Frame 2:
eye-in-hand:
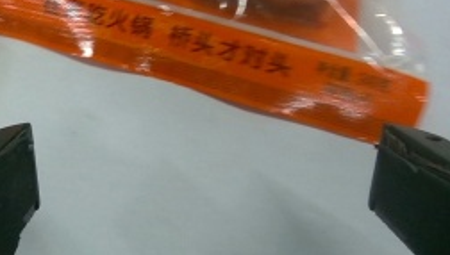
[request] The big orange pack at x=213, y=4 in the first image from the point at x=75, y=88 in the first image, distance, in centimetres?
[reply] Close to 6.1 cm.
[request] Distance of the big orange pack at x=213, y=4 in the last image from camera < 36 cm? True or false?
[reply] True.
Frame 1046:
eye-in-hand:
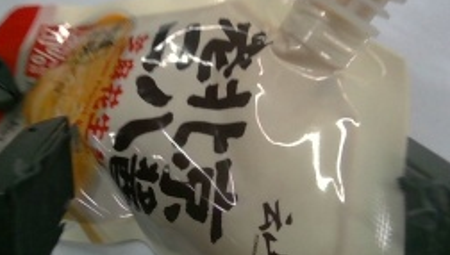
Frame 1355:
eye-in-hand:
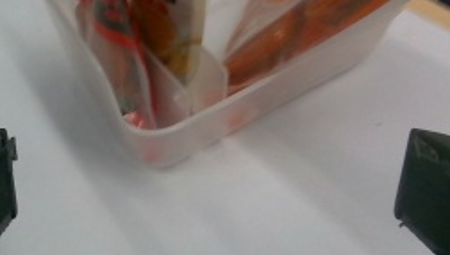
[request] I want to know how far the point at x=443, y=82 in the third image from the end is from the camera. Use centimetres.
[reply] That's 15.8 cm.
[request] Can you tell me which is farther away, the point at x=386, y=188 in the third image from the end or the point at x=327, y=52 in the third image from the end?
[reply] It's the point at x=327, y=52 in the third image from the end.
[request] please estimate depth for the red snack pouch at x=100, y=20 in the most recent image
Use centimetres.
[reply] Roughly 19.4 cm from the viewpoint.
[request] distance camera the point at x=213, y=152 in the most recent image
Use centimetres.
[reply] 25.8 cm from the camera.
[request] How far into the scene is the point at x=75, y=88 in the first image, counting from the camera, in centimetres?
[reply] It's 14.0 cm away.
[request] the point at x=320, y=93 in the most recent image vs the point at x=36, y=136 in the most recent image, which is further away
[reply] The point at x=320, y=93 in the most recent image is the more distant one.
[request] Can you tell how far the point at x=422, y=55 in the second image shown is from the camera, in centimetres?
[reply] Close to 12.3 cm.
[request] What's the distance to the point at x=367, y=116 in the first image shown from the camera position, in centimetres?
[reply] 14.1 cm.
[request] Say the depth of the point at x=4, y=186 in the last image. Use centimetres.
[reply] Estimated at 7.5 cm.
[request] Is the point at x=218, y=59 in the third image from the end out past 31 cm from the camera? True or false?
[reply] False.
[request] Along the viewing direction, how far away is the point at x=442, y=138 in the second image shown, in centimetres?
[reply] It's about 11.4 cm away.
